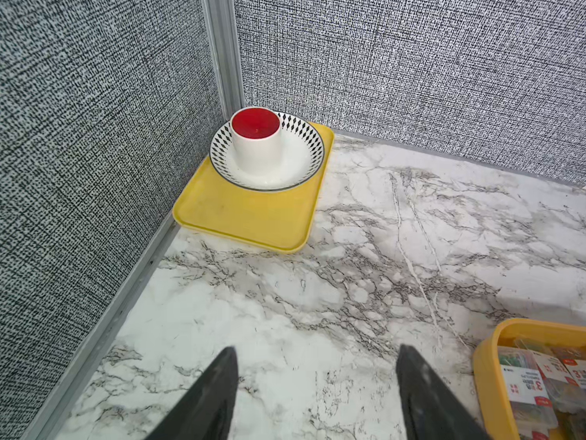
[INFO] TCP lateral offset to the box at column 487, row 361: Right 20 cm
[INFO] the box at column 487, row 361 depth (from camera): 30 cm
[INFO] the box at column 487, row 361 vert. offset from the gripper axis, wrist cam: Down 19 cm
